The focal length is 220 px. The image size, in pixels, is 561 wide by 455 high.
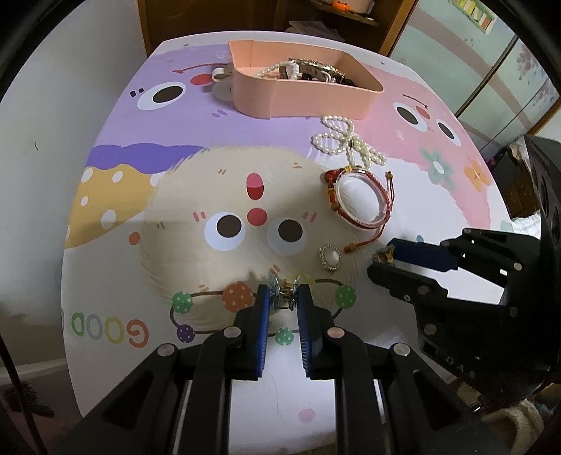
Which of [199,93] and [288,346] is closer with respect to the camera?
[288,346]

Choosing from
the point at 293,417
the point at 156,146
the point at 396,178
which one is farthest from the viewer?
the point at 396,178

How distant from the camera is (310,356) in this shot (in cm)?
7.2

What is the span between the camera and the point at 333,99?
0.606 ft

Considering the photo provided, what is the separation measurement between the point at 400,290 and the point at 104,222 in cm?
22.9

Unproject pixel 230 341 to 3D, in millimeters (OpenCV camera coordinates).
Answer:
(-19, 40, 75)

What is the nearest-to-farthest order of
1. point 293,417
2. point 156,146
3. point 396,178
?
point 293,417
point 156,146
point 396,178

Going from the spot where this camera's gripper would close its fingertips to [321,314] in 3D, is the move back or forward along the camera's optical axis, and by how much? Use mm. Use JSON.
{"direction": "back", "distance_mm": 37}

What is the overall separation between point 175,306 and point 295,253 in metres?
0.091

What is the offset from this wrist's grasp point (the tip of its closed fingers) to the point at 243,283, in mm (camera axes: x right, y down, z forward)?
(-23, -4, 10)

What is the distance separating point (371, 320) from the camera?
0.143m

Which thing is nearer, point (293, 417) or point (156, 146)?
point (293, 417)

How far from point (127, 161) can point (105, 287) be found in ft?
0.382

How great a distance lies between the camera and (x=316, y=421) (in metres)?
0.112

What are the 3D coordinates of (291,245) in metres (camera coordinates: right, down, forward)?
(0.009, 0.006, 0.154)

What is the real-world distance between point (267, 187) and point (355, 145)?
0.108 m

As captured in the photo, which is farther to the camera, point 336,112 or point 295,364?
point 336,112

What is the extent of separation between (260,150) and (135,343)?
0.185 metres

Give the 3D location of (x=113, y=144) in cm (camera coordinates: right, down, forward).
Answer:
(-17.6, -9.9, 16.3)

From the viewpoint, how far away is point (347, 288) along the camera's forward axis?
0.488 ft

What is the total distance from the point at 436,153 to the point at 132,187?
1.204 feet

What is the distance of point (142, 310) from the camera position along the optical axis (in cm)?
12.3

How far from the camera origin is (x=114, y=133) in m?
0.168

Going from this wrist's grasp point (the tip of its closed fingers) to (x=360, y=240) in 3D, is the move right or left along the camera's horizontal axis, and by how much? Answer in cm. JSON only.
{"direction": "right", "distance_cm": 6.5}

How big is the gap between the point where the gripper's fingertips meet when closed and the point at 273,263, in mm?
25

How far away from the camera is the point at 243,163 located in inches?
6.76

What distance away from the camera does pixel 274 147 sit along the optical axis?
0.183 meters
